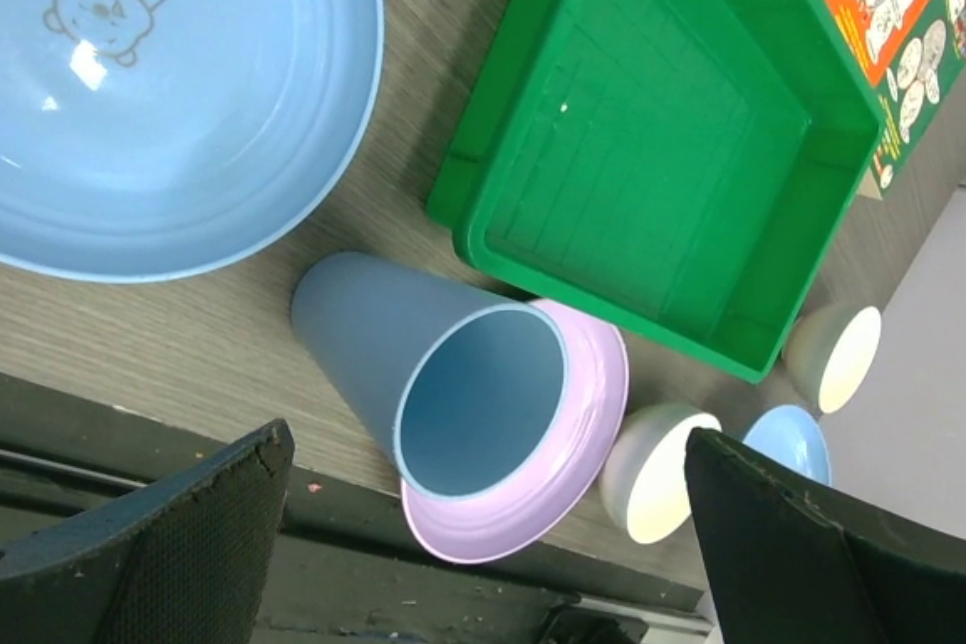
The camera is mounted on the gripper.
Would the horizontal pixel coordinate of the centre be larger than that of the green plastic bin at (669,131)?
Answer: no
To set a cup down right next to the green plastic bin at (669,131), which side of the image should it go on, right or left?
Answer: right
